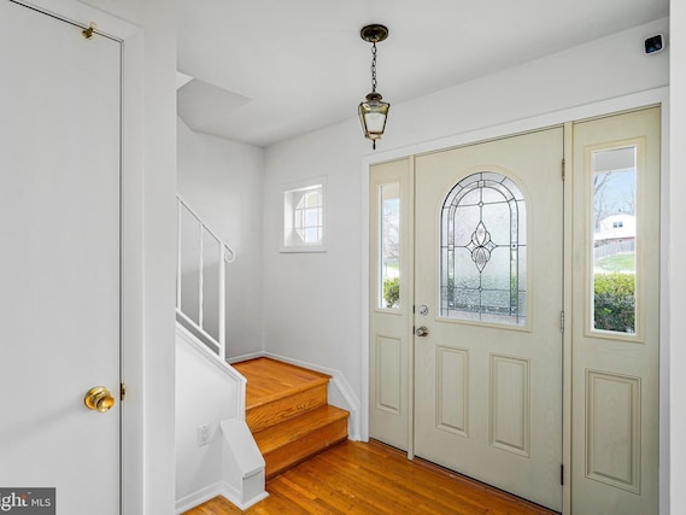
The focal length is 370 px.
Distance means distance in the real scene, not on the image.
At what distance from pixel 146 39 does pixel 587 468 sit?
9.04 feet

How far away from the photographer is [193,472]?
2227mm

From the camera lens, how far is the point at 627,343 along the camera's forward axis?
1836 mm

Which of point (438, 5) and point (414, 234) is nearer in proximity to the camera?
point (438, 5)

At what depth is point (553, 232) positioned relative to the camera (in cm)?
207

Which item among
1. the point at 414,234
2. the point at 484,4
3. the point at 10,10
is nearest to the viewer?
the point at 10,10

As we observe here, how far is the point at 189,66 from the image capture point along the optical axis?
230 cm

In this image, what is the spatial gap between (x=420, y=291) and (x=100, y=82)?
2.09m

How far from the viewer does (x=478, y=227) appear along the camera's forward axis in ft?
7.81

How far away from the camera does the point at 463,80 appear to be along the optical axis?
237 centimetres

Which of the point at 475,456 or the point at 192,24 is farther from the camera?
the point at 475,456

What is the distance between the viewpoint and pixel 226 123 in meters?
3.31

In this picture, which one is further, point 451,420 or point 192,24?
point 451,420

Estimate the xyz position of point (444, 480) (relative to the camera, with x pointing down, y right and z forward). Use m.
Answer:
(1.42, 0.65, 2.36)

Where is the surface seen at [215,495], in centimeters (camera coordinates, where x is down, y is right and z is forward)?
(144, -77, 230)

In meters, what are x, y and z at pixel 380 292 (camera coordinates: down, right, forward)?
(0.27, 0.29, 2.90)

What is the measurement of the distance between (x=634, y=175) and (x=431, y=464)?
214 centimetres

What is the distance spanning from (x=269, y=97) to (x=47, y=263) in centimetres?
204

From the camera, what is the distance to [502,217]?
2.29 metres

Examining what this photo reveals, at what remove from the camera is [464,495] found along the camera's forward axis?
220cm

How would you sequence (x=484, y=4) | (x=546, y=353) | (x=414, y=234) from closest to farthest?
(x=484, y=4), (x=546, y=353), (x=414, y=234)

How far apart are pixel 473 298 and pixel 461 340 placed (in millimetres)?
291

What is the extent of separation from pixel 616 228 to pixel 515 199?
0.55m
